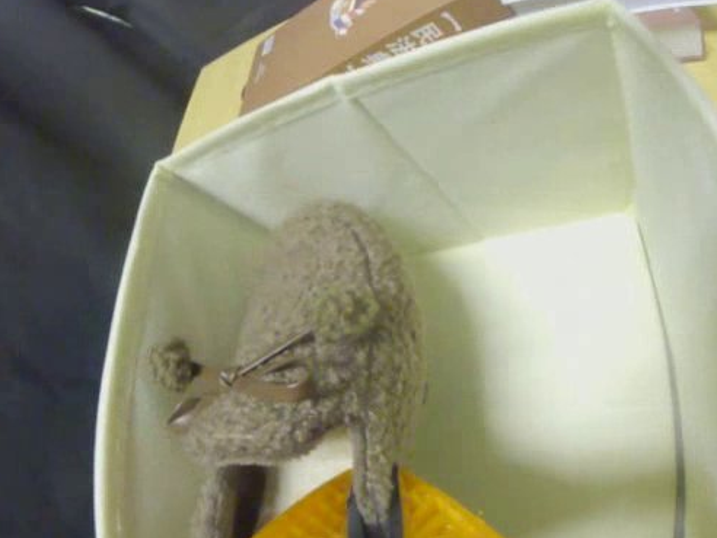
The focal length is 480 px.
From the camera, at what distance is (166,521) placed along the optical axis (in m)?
0.158

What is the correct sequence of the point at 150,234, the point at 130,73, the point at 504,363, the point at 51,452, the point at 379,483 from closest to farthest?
the point at 379,483 < the point at 150,234 < the point at 504,363 < the point at 51,452 < the point at 130,73

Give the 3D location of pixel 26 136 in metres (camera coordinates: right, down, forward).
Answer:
(-0.472, -0.223, 0.537)

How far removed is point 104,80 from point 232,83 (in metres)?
0.244

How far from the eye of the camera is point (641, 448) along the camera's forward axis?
18.6 cm

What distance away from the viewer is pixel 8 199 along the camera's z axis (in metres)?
0.514

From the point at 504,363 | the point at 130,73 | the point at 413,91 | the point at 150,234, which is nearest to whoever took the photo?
the point at 413,91

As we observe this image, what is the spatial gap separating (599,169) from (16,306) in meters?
0.652

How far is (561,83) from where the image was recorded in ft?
0.480

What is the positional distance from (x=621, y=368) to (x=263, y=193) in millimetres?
199

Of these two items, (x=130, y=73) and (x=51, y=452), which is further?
(x=130, y=73)

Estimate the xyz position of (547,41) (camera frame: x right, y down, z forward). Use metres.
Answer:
(0.059, -0.085, 0.129)

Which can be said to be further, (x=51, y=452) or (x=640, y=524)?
(x=51, y=452)

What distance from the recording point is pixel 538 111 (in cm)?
16.2

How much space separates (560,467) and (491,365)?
73 millimetres

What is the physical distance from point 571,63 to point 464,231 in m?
0.130

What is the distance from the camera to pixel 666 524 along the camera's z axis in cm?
16.4

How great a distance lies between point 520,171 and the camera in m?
0.199

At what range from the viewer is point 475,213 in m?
0.235

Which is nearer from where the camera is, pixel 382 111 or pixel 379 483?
pixel 379 483

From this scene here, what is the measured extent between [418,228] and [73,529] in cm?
63.7

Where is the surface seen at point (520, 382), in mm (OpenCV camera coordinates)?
(84, 67, 230)

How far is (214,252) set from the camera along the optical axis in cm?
22.1
